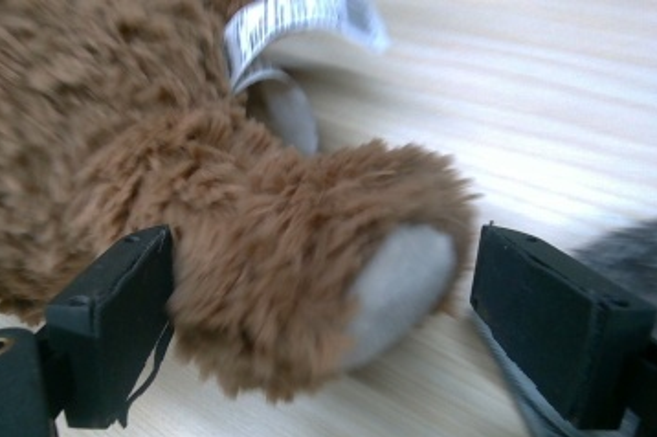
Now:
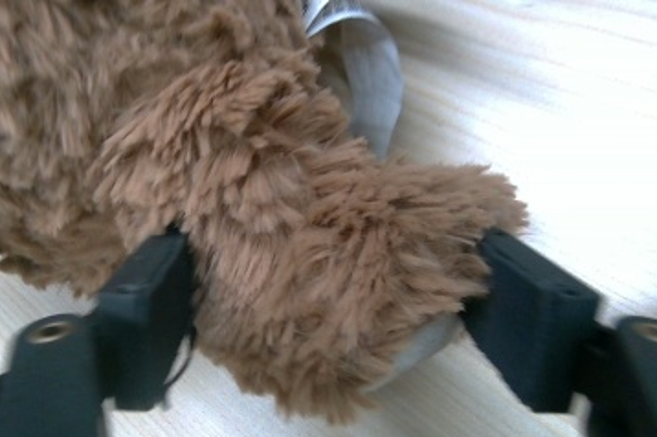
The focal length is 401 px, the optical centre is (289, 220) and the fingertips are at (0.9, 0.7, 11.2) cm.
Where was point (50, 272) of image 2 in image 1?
[42, 307]
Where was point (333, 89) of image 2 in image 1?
[256, 119]
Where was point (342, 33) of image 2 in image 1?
[264, 89]
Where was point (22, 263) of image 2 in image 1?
[18, 303]
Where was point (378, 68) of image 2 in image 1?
[296, 111]
